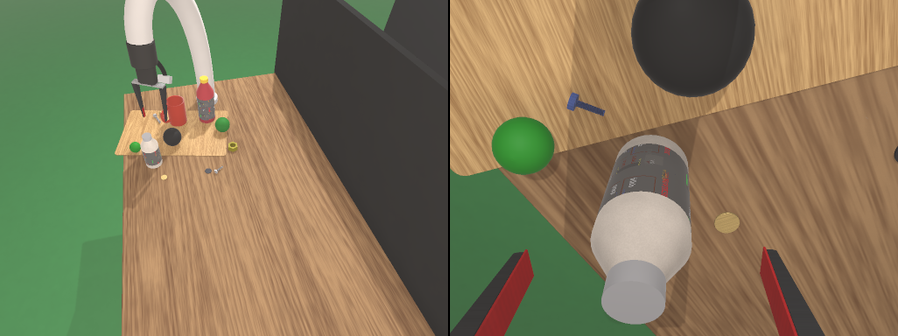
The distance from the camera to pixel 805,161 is 268 mm.
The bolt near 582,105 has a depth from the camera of 237 mm.
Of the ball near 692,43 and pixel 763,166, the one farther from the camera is pixel 763,166.
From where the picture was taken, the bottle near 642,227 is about 176 mm away.
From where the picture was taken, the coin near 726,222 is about 296 mm away.
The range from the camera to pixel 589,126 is 253 mm.
